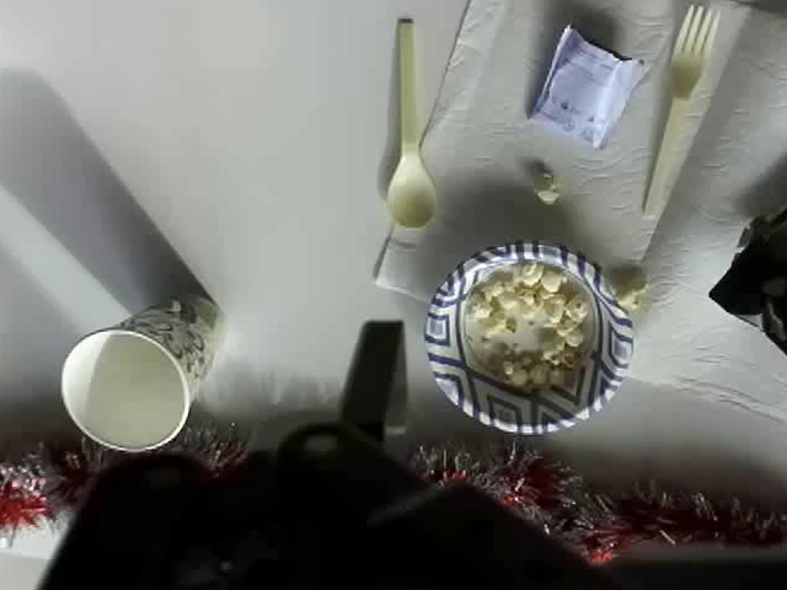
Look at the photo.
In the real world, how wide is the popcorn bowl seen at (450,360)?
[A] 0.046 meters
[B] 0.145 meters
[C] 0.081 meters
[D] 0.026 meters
B
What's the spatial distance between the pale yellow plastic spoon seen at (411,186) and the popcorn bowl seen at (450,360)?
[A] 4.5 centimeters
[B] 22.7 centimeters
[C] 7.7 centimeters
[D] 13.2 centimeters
D
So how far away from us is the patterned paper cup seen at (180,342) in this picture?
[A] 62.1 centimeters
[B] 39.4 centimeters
A
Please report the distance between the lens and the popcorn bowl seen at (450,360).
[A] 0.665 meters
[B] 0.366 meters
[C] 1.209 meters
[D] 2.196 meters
A
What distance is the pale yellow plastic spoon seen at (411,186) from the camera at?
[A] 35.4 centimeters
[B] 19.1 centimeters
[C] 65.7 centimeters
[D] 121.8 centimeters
C
